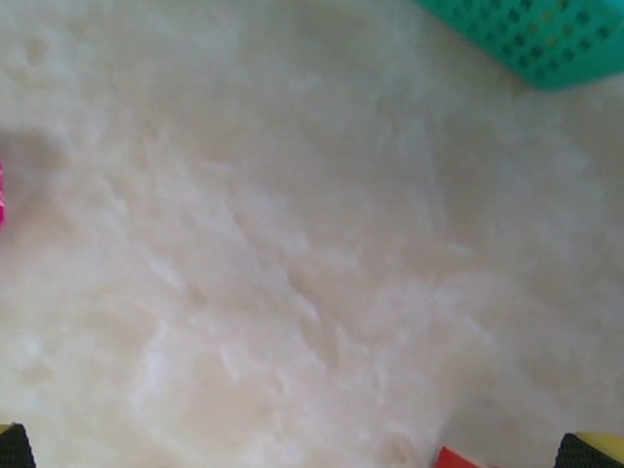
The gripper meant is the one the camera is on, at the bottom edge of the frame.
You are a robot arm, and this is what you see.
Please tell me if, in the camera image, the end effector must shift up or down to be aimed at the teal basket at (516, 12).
up
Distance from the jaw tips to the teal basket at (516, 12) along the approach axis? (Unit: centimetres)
20.7 centimetres
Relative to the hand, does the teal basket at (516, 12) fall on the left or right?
right
